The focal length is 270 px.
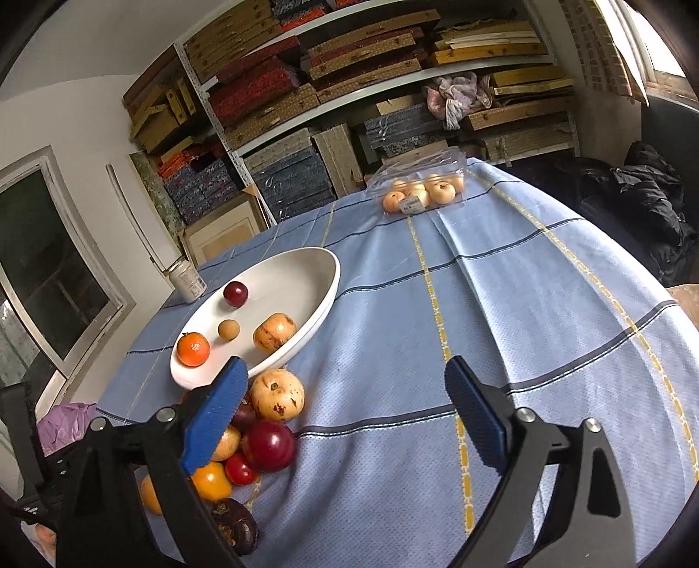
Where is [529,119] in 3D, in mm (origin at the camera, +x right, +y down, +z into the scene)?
(906, -827, 894)

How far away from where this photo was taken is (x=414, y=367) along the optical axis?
0.655ft

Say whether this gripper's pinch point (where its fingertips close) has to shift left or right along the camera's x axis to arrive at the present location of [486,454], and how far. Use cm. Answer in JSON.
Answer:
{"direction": "right", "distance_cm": 4.3}

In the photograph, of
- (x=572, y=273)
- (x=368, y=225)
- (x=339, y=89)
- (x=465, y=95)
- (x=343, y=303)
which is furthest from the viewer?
(x=339, y=89)

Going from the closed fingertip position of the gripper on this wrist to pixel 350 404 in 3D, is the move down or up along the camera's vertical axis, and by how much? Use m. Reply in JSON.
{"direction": "down", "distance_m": 0.054}

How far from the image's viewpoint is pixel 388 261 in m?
0.338

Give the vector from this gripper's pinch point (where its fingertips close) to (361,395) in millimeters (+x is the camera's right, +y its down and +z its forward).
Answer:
(12, 48, 70)

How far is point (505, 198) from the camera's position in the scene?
0.332 meters

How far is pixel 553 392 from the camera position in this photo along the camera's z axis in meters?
0.126

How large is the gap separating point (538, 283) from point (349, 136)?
1335mm

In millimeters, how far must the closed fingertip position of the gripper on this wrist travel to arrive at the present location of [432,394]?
85

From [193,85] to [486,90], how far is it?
1544 mm

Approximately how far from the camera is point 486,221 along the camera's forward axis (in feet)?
1.034

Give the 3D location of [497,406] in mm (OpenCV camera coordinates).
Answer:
(49, 38, 70)

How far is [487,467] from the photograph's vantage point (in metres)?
0.115

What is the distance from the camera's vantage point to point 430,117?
107.9 cm

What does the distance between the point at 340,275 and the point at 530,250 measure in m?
0.238

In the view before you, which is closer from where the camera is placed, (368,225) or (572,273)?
(572,273)

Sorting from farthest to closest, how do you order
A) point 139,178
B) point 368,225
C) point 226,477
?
1. point 139,178
2. point 368,225
3. point 226,477

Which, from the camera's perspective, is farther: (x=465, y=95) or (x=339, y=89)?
(x=339, y=89)

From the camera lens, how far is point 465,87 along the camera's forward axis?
909 mm

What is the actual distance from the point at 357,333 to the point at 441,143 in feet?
4.112

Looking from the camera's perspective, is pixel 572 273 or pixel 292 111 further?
pixel 292 111

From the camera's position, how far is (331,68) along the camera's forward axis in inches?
37.74

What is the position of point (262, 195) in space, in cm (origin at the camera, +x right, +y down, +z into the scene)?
(-47.0, -52.1, 141.6)

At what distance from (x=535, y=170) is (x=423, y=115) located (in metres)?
0.648

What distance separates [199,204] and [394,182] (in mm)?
1527
